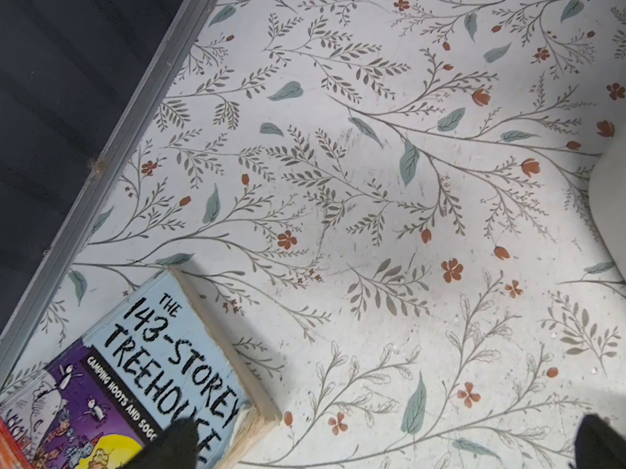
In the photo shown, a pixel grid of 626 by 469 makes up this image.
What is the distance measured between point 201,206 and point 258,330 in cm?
10.8

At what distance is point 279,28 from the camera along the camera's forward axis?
1.251ft

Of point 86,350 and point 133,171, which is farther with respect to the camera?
point 133,171

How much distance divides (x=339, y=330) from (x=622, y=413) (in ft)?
0.625

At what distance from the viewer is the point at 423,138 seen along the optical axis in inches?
12.16

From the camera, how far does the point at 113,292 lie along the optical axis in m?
0.320

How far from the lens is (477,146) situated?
0.972ft

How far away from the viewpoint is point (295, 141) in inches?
13.11

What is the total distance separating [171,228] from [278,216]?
85 millimetres

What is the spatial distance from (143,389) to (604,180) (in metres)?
0.321

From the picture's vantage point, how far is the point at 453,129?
0.306 m

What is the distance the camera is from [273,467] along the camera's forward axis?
0.254 metres

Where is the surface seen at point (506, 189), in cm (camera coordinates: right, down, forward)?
(15.3, -3.3, 27.9)

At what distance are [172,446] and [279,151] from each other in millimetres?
264

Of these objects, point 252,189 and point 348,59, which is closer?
point 252,189

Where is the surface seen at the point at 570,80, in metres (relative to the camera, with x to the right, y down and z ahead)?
(0.227, -0.128, 0.298)

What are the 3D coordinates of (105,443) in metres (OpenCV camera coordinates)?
(-0.119, 0.115, 0.257)

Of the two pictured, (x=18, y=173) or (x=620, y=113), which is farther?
(x=18, y=173)

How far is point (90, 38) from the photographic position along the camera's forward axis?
1.297 feet

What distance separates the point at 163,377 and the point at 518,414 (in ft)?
0.743

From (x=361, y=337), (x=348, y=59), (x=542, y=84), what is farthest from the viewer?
(x=348, y=59)

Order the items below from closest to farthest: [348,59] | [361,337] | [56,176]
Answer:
[361,337], [348,59], [56,176]

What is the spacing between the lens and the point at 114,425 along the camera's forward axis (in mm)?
259
